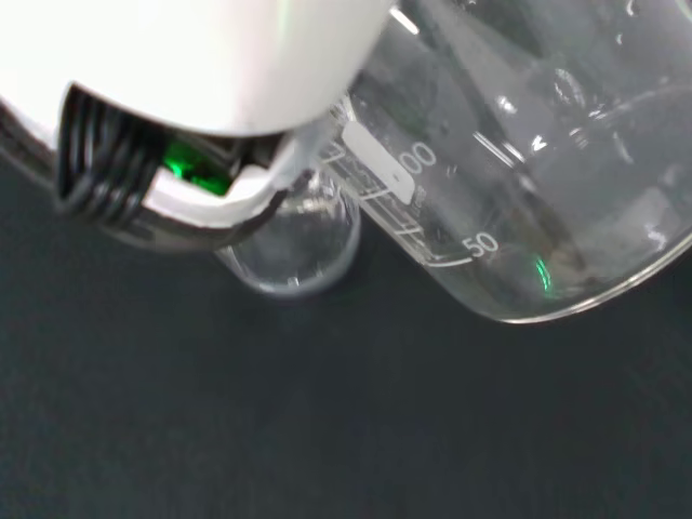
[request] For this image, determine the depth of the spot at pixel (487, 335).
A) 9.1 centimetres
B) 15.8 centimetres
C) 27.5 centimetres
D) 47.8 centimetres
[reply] C) 27.5 centimetres
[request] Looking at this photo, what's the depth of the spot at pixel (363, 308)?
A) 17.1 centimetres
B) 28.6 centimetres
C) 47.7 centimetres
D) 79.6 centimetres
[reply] B) 28.6 centimetres
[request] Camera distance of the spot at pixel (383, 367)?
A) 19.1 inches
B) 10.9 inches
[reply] B) 10.9 inches
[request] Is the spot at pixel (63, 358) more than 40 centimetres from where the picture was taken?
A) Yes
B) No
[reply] B) No
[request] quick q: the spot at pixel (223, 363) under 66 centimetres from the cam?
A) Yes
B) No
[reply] A) Yes
